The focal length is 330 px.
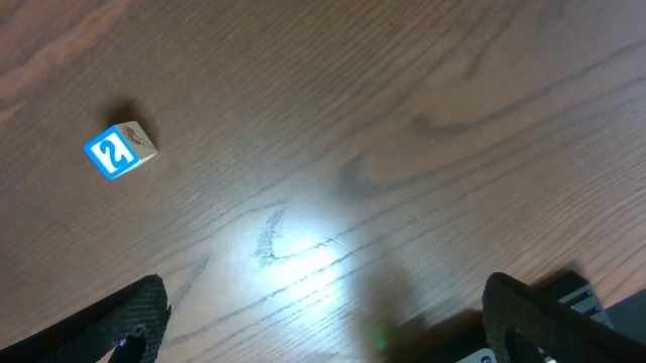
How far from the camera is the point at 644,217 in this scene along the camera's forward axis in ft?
0.95

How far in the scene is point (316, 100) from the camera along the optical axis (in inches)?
9.94

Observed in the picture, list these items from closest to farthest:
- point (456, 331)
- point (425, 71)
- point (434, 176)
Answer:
1. point (425, 71)
2. point (434, 176)
3. point (456, 331)

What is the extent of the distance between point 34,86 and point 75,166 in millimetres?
65

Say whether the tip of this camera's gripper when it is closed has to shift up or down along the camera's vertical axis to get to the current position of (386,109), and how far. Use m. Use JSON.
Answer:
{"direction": "up", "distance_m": 0.090}

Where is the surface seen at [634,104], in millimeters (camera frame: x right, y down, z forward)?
(252, -61, 260)

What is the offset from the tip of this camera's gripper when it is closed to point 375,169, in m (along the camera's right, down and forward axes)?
(0.046, -0.043, 0.175)

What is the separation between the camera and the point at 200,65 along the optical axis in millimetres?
243

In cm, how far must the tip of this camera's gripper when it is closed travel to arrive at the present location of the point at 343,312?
23.2

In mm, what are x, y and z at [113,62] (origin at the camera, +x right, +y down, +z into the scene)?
(-153, -88, 241)

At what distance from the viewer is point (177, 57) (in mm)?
241

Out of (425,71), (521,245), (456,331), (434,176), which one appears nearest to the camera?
(425,71)

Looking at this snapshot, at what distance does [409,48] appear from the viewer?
0.800 ft

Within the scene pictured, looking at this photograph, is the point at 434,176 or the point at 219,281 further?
the point at 219,281

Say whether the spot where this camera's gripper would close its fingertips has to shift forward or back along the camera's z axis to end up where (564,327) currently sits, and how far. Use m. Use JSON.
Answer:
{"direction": "back", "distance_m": 0.031}

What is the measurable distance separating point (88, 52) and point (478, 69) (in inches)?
11.51

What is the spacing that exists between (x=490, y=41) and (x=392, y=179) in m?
0.13

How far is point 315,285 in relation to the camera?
0.30 metres

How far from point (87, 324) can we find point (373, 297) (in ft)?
0.89

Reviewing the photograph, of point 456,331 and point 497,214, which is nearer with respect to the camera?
point 497,214

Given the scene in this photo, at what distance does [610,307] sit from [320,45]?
0.36 metres

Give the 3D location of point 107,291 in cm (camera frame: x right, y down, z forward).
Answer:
(-19.3, 10.2, 29.5)

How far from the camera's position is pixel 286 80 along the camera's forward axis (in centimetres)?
24.8

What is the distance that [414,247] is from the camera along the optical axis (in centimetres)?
29.1

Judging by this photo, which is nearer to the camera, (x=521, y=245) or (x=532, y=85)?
(x=532, y=85)

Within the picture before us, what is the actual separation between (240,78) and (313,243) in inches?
5.85

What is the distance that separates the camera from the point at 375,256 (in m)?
0.29
